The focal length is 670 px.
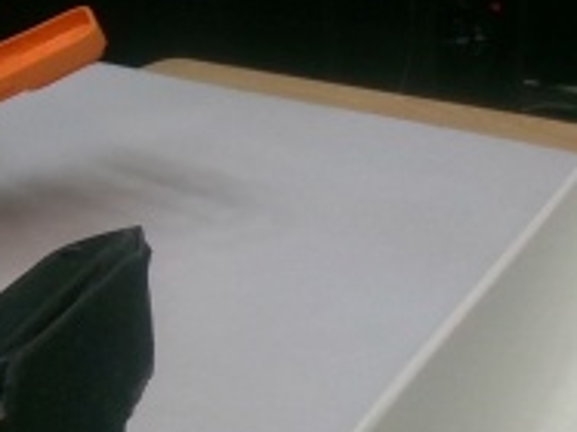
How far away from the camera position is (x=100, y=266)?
0.085 metres

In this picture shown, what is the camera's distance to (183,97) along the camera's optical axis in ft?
1.956

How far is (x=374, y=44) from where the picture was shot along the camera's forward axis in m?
1.620

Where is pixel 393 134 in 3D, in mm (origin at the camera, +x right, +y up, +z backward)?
(77, 60, -484)

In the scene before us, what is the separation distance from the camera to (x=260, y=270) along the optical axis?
352 mm

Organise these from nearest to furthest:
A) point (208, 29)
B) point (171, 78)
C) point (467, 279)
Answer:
1. point (467, 279)
2. point (171, 78)
3. point (208, 29)

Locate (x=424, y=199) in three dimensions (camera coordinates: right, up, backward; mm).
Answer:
(83, 10, -399)

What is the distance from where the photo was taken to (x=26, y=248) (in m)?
0.399

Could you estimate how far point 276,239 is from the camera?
377 mm

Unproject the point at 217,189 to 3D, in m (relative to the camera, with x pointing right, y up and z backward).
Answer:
(-0.044, 0.017, -0.439)

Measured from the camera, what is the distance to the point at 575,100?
2.011m

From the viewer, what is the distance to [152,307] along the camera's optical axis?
0.335m

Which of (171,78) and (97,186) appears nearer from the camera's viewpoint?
(97,186)

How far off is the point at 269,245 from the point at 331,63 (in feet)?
4.508

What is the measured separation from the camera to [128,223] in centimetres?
41.1

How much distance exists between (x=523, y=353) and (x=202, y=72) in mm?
573

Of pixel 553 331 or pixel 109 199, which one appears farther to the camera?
pixel 109 199

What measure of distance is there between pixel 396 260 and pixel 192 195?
0.150 meters

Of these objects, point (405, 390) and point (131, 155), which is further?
point (131, 155)

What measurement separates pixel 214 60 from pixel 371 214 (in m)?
1.357

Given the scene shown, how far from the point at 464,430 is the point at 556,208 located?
7.2cm

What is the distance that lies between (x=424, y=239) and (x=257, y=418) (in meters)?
0.146

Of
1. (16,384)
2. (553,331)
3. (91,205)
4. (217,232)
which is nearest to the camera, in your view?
(16,384)
